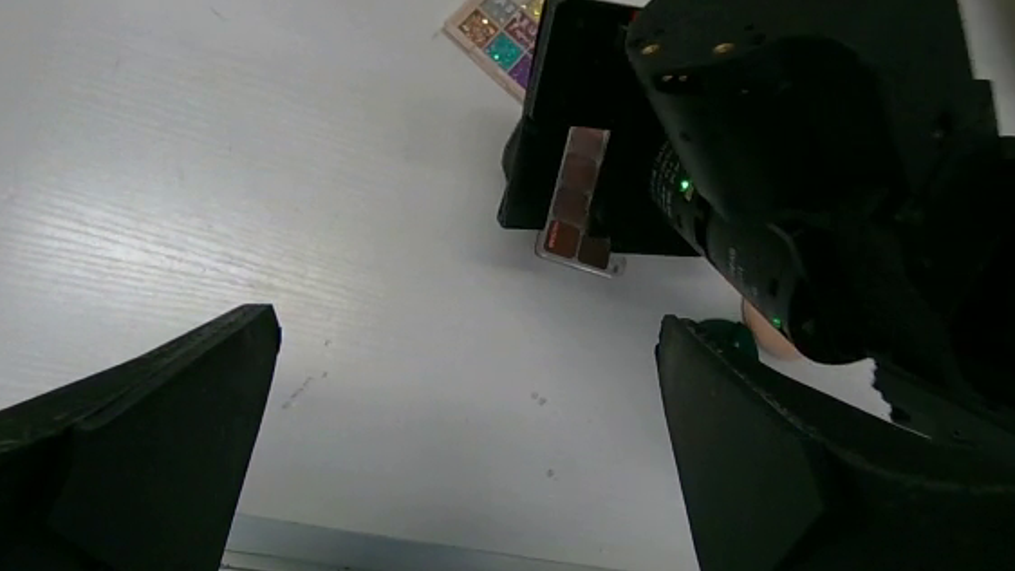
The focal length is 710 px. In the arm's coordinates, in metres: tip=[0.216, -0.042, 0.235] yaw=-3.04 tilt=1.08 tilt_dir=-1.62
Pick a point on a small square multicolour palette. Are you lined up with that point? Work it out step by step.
Small square multicolour palette: at (493, 26)
Spot straight below the gripper: (358, 353)
Gap right in the picture ≈ 0.069 m
Gap up in the picture ≈ 0.188 m
Picture right, in the arm's axes = (cos(yaw), sin(yaw)) = (cos(-3.04), sin(-3.04)) = (-0.995, -0.101)
Picture up, in the arm's axes = (-sin(yaw), cos(yaw)) = (0.101, -0.995)
Move = gap right × picture right + gap up × picture up = 0.069 × (-0.995, -0.101) + 0.188 × (0.101, -0.995) = (-0.050, -0.194) m
New position = tip + move = (0.216, -0.042) + (-0.050, -0.194) = (0.166, -0.236) m
Distance to move = √((-0.050)² + (-0.194)²) = 0.200 m
Lined up (within 0.02 m)? 0.200 ≥ 0.02, so no
